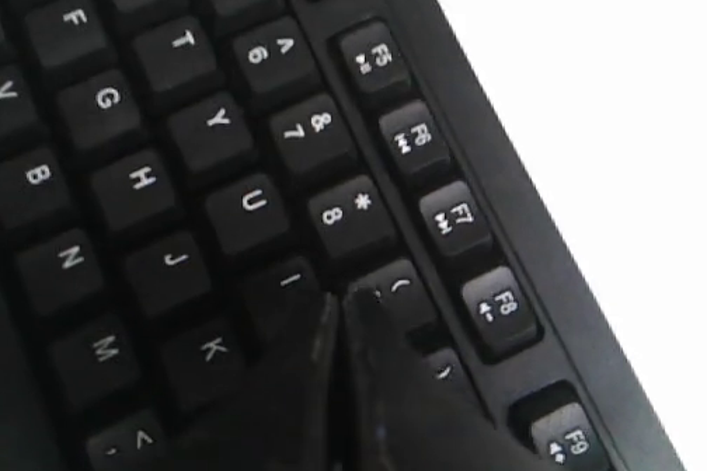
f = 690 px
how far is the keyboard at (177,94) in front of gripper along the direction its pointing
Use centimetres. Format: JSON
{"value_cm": 4.3}
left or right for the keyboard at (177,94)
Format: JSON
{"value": "left"}
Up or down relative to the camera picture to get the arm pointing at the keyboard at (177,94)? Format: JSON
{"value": "up"}
